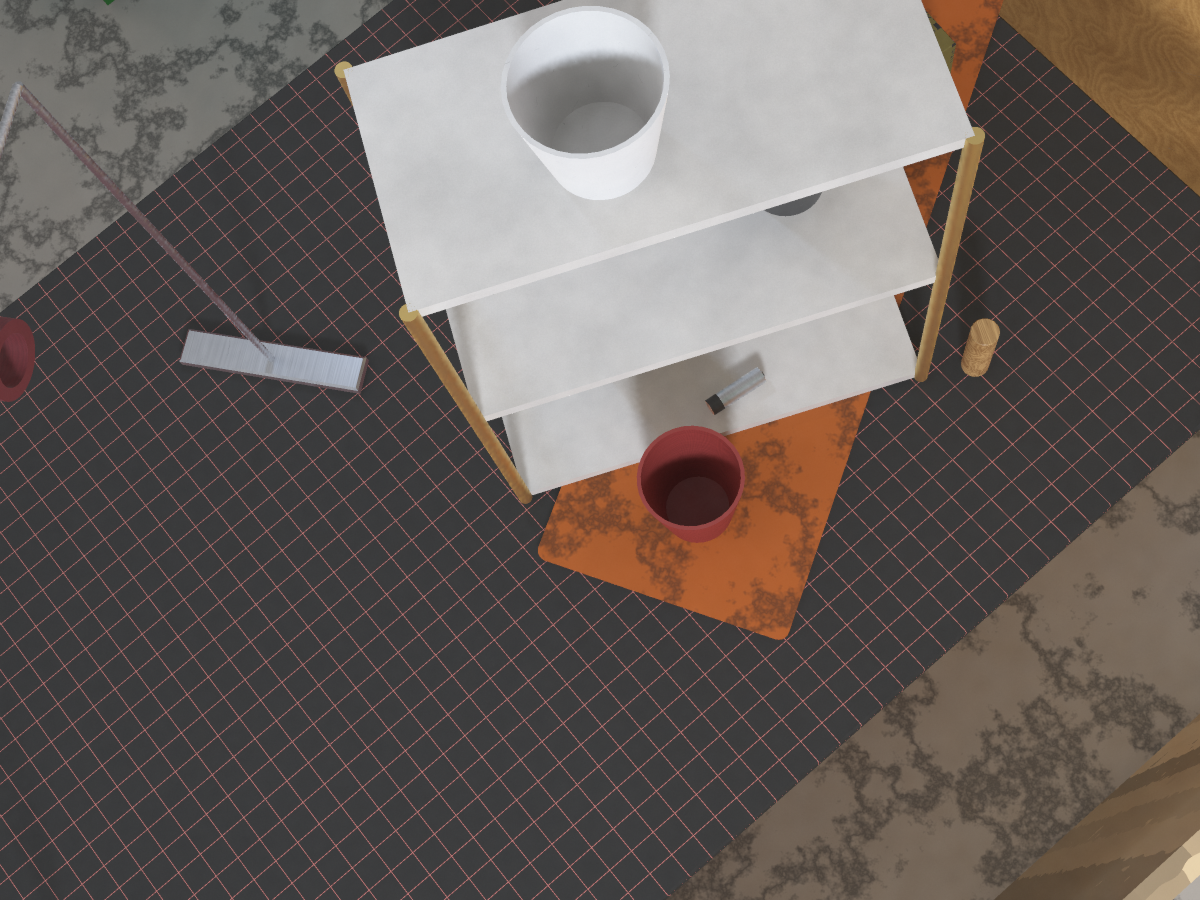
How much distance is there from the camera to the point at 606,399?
4.348 ft

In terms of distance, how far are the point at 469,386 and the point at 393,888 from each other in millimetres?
406

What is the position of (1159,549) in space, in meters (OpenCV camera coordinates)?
(0.661, 0.117, 1.925)

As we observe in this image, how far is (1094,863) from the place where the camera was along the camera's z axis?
135.8 centimetres

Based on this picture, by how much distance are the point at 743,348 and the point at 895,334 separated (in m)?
0.122

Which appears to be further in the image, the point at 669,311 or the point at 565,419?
the point at 565,419

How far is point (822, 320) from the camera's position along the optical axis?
132.3 centimetres

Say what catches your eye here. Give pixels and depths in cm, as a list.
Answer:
- cylinder (980, 347): 124.4 cm
- battery (735, 391): 130.0 cm

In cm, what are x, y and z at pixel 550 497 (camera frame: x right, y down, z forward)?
(-4.0, 3.9, 132.2)

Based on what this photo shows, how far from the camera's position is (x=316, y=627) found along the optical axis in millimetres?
1314

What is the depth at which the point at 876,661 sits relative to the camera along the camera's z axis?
1255 mm

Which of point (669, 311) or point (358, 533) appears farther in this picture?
point (358, 533)

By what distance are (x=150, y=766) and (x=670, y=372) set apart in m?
0.522

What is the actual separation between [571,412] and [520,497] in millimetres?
83

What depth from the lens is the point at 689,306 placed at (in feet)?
3.680

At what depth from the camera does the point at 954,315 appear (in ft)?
4.349

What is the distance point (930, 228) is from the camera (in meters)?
1.349

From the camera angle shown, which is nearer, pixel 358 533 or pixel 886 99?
pixel 886 99
